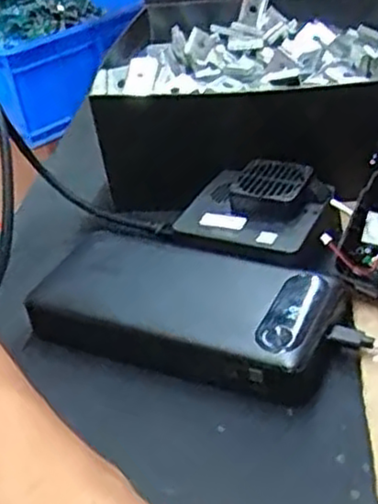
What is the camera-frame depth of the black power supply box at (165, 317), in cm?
37.5
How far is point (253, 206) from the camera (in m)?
0.41
